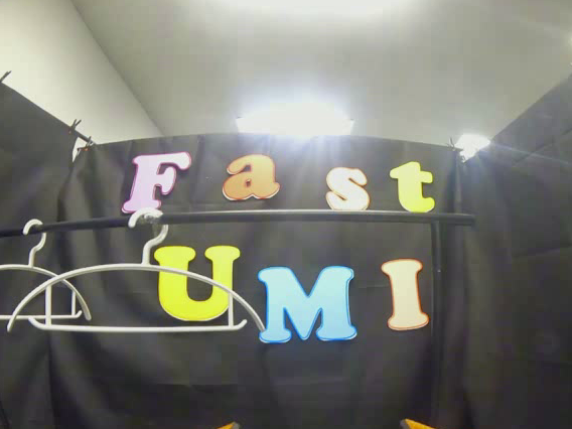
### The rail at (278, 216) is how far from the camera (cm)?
43.5 centimeters.

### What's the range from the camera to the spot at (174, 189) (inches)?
51.3 inches.

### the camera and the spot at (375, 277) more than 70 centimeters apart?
Yes.

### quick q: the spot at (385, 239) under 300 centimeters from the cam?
Yes.

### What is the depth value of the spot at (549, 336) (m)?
0.529 meters.

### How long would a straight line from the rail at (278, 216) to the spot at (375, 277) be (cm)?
80.4 centimeters.

